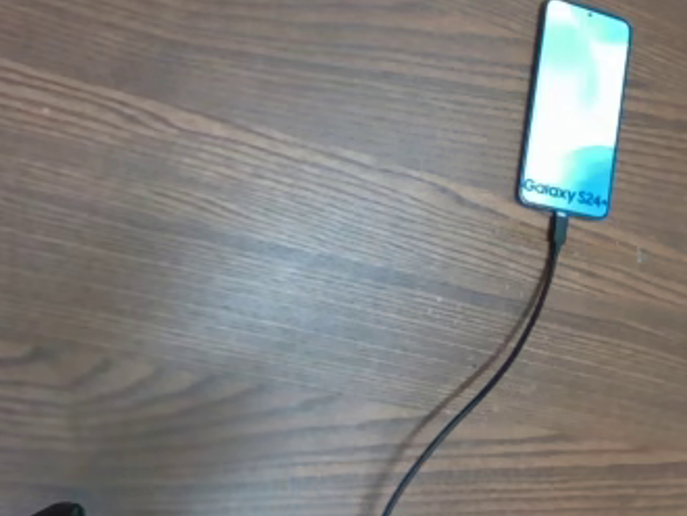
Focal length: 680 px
The actual length of the phone at pixel x=567, y=177 is close to 15.4 centimetres.
The depth of the phone at pixel x=567, y=177 is 49.9 centimetres.
